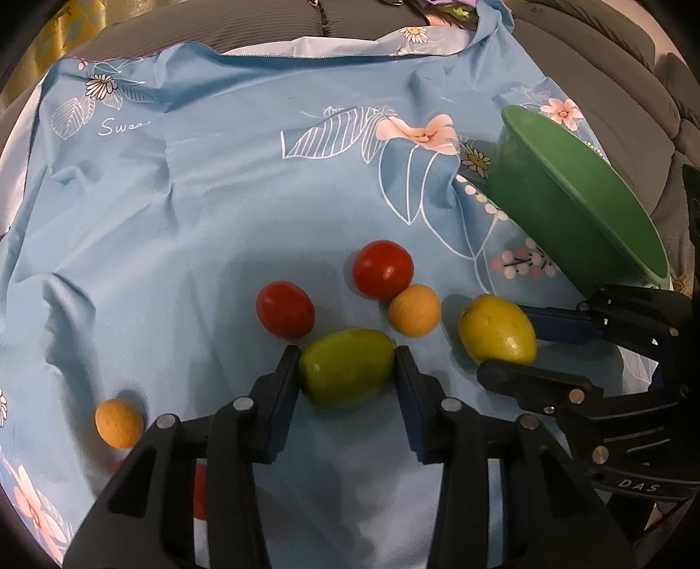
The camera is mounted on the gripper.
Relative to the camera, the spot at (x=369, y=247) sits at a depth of 13.7 centimetres.
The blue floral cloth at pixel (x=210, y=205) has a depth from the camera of 15.3 centimetres.
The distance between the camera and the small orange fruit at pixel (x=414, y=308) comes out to 12.3 centimetres.
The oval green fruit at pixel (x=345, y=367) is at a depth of 9.8 centimetres.
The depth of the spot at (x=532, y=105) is 41.7 centimetres.
